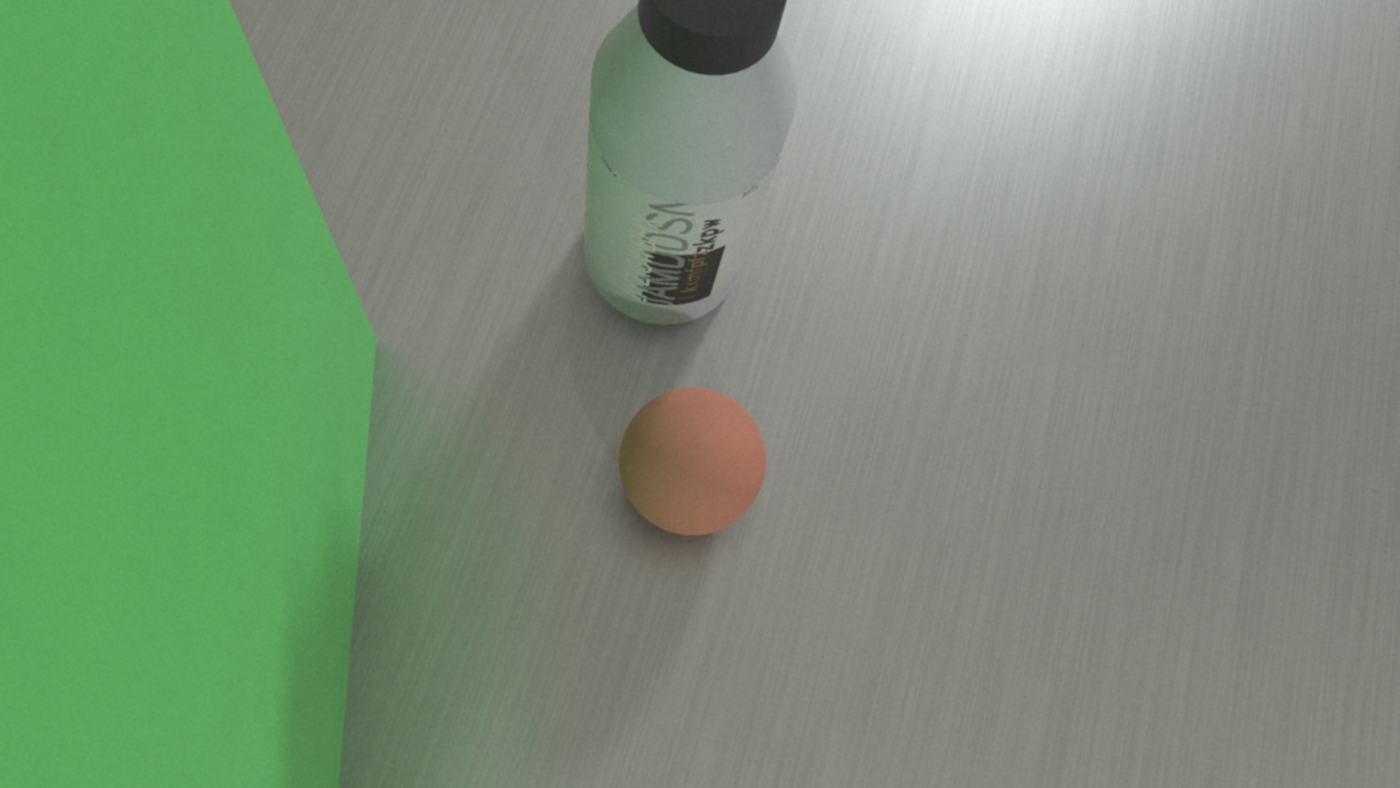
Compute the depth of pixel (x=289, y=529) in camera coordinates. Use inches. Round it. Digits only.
9
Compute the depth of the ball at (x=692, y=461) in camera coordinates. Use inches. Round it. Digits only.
11
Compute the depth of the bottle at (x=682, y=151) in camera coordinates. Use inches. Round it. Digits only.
10
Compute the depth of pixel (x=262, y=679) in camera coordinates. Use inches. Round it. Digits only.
8
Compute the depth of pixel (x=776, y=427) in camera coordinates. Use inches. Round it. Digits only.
13
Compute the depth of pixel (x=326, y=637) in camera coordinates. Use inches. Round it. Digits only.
10
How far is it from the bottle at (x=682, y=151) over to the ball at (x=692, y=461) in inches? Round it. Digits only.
3
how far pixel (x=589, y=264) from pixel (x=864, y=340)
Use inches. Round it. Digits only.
3
